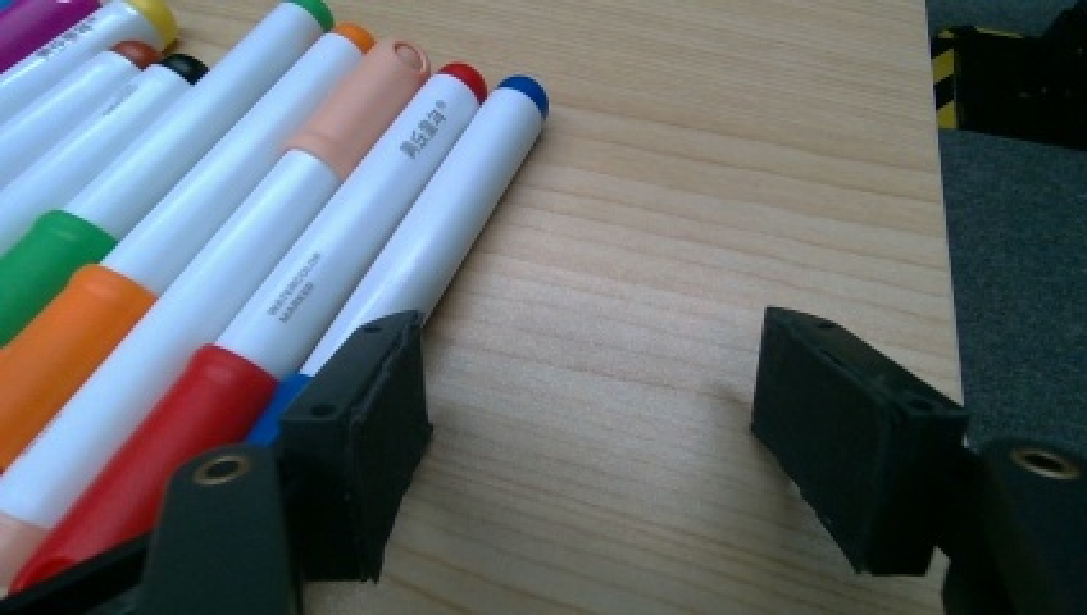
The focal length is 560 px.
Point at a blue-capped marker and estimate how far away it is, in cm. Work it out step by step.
Pixel: (414, 270)
Opposite edges: (383, 255), (439, 295)
Size in pixels = √((439 - 383)² + (295 - 255)²) = 69 px
Real size ≈ 1.3 cm
Distance = focal length × real size / size in pixels = 560 × 1.3 / 69 = 10.6 cm
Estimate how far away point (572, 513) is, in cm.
9.7
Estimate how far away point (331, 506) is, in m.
0.064
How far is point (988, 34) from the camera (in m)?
1.187
